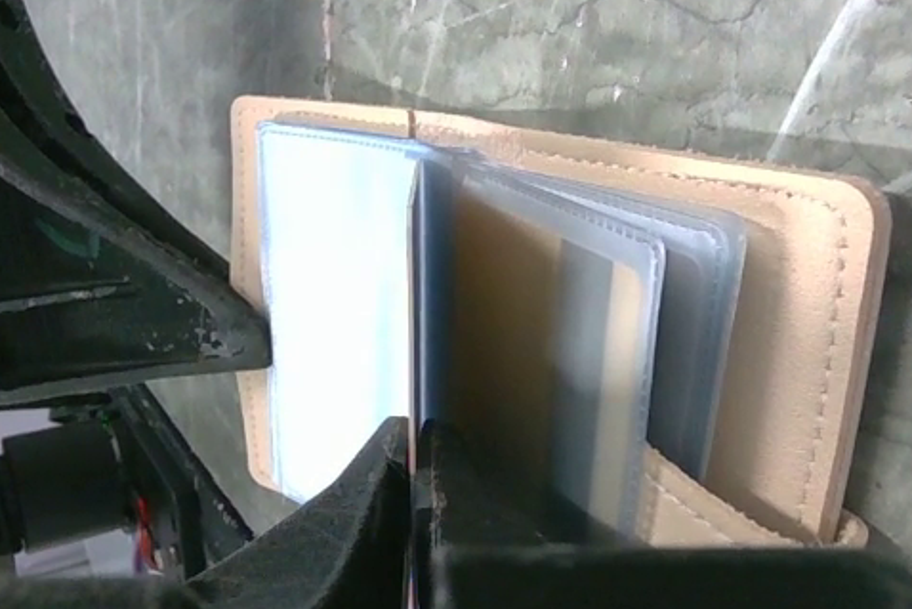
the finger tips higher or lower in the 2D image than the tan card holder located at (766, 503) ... higher
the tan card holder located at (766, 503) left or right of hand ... right
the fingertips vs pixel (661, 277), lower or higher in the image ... lower
